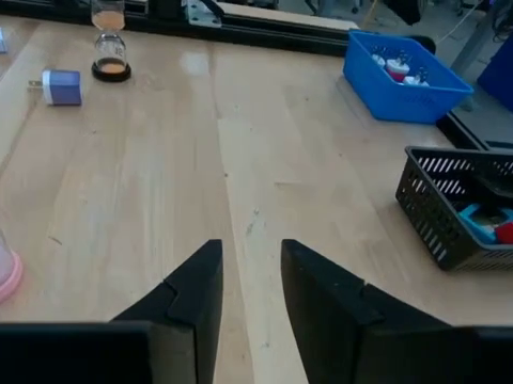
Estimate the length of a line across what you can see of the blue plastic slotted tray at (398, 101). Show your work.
True size: about 16.3 cm
Edges: (343, 71), (472, 90)
Size in pixels = sqrt((472 - 343)^2 + (90 - 71)^2) = 130 px
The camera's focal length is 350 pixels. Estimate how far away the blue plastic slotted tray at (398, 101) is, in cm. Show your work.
Distance = focal length * true size / size in pixels = 350 * 16.3 / 130 = 43.9 cm
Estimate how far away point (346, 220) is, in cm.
31.0
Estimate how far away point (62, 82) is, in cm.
34.1
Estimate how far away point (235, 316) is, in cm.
23.0
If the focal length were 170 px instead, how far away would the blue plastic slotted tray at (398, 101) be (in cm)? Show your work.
Distance = focal length * true size / size in pixels = 170 * 16.3 / 130 = 21.3 cm
